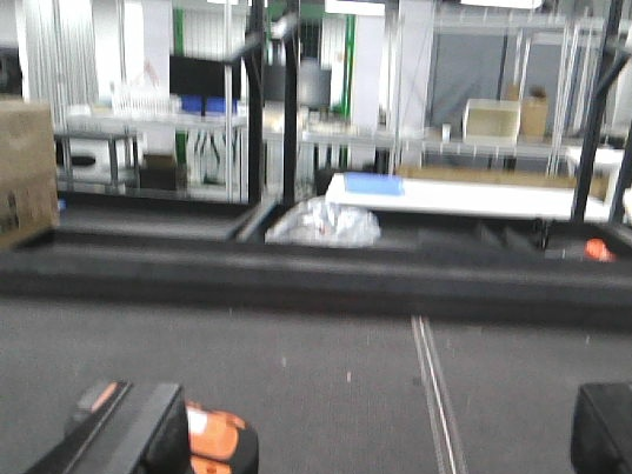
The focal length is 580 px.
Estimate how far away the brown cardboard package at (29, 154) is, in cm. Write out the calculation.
Physical span ≈ 24.9 cm
Endpoints: (29, 104), (29, 238)
Span in pixels = 238 − 104 = 134 px
Depth = focal length × physical span ÷ span in pixels = 580 × 24.9 ÷ 134 = 107.8 cm
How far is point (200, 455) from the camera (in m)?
0.326
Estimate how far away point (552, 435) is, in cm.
65.8
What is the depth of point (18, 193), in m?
1.069
